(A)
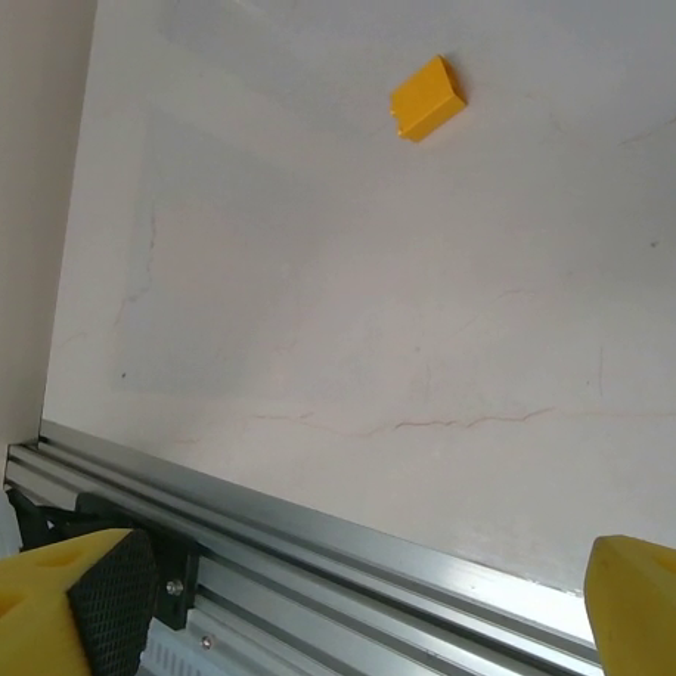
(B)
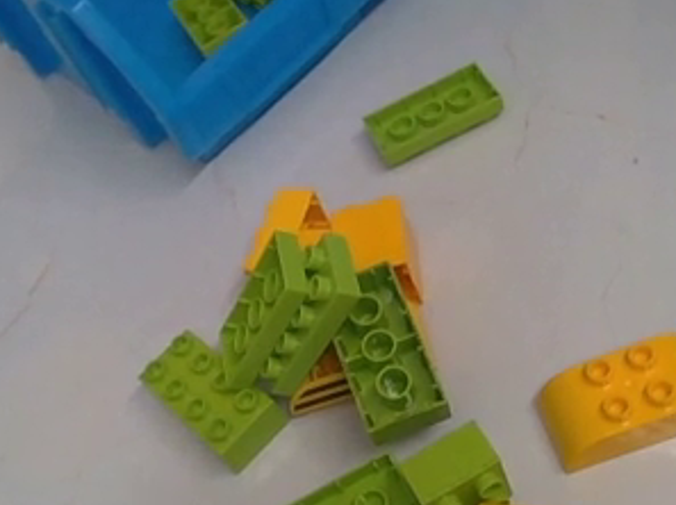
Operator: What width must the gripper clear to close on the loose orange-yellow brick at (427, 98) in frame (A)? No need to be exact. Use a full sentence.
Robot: Width-wise, the loose orange-yellow brick at (427, 98) in frame (A) comes in at 0.04 m.
